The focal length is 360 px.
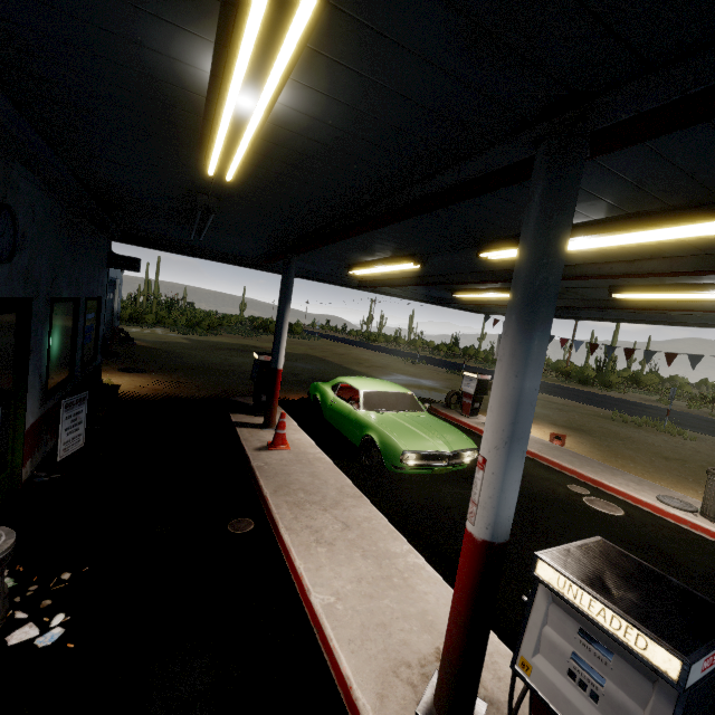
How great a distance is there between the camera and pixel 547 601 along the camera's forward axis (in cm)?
195

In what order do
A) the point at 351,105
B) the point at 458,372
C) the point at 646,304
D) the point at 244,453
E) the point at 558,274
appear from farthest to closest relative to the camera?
the point at 458,372 > the point at 646,304 > the point at 244,453 > the point at 351,105 > the point at 558,274

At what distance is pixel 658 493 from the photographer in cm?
766

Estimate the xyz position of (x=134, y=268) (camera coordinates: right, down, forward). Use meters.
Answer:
(-5.88, -2.34, 9.43)

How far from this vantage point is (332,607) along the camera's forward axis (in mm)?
3332

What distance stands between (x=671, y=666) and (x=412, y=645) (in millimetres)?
2178

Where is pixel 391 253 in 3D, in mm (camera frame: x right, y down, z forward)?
(677, -2075, 7102)

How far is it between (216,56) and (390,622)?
4.53 m

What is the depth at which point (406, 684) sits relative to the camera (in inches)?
107

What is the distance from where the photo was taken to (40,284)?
4.81 m

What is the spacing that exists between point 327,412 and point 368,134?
677 cm

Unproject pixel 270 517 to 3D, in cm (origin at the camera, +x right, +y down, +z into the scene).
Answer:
(-116, 216, 481)

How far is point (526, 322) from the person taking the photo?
2.18 m

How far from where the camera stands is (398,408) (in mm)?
8031

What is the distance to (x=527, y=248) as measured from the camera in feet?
7.17

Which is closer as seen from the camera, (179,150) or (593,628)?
(593,628)

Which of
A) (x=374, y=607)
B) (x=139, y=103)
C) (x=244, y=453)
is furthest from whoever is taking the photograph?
(x=244, y=453)

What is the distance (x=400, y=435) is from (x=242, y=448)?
3005mm

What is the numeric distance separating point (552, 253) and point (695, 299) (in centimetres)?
766

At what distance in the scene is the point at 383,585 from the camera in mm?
3705

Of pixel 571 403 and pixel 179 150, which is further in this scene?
pixel 571 403

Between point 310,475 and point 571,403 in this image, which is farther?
point 571,403

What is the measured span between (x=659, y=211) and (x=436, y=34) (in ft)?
9.65
